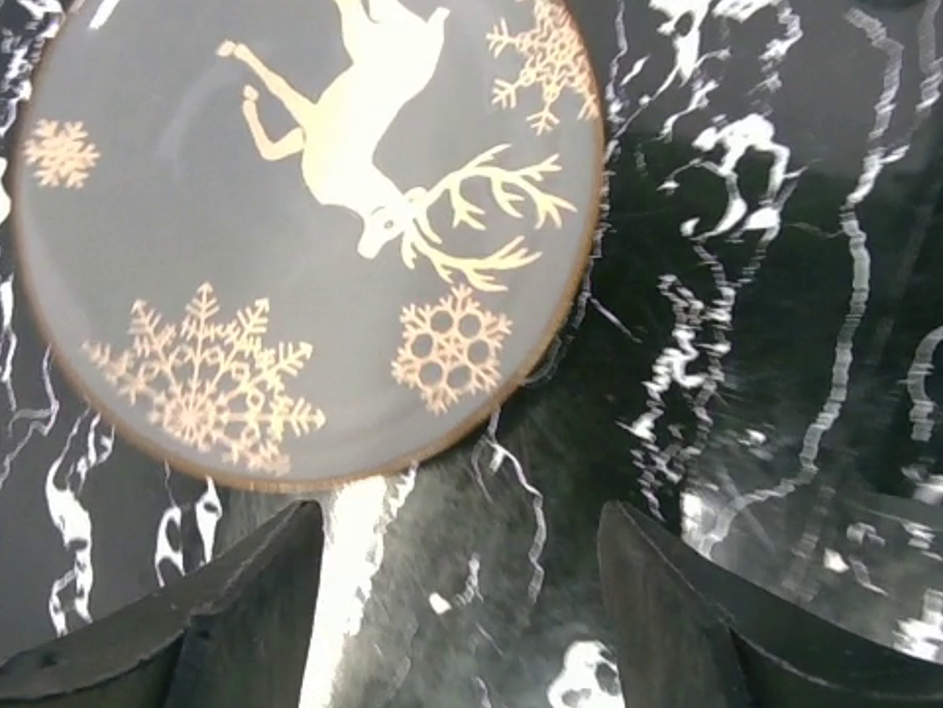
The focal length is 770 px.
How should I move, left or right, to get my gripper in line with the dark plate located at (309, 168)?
Left
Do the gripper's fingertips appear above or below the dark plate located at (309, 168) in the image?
Below
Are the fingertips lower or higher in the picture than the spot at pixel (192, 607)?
Higher
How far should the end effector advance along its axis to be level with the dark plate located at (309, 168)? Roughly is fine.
Approximately 0.16 m
